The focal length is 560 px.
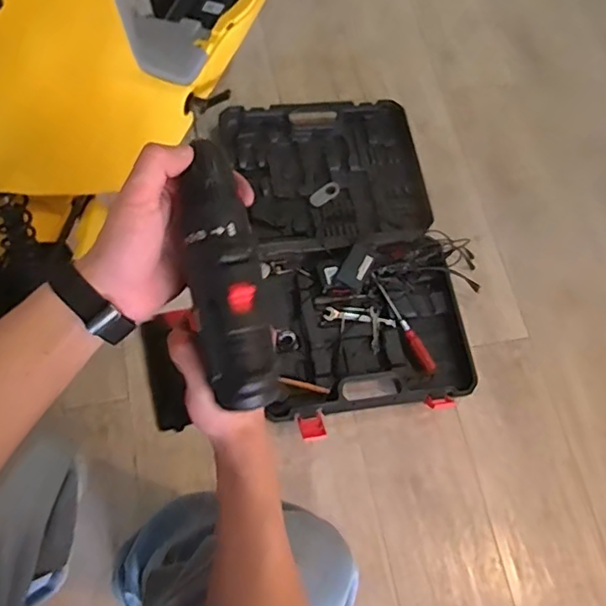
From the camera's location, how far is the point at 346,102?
1230mm

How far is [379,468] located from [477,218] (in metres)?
0.582

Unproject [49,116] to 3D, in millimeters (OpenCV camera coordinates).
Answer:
(-273, -202, 590)

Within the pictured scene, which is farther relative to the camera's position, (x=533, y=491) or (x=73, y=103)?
(x=533, y=491)

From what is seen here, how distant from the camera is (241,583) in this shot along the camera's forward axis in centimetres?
40.3

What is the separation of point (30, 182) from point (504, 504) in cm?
95.9

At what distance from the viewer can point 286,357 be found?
104.0 cm

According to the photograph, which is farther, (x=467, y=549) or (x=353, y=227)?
(x=353, y=227)

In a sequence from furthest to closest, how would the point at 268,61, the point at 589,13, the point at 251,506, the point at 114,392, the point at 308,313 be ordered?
the point at 589,13 → the point at 268,61 → the point at 308,313 → the point at 114,392 → the point at 251,506

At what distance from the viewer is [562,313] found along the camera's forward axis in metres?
1.187

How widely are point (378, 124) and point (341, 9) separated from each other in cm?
36.6

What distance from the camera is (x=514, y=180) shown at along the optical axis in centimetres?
126.9

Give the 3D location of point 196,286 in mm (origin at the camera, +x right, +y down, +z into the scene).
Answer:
(-69, -11, 364)

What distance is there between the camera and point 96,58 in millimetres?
608

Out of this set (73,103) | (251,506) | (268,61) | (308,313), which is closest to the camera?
(251,506)

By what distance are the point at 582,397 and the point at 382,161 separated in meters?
0.631

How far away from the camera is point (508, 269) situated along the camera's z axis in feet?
4.016

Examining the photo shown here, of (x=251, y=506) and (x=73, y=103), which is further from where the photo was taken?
(x=73, y=103)

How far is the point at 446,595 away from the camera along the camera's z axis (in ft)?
3.261

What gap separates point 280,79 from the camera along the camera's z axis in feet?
4.061

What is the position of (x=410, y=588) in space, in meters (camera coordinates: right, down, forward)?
(0.183, 0.488, 0.988)

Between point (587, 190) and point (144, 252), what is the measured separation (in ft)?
3.803

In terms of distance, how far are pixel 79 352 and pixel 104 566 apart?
696 millimetres
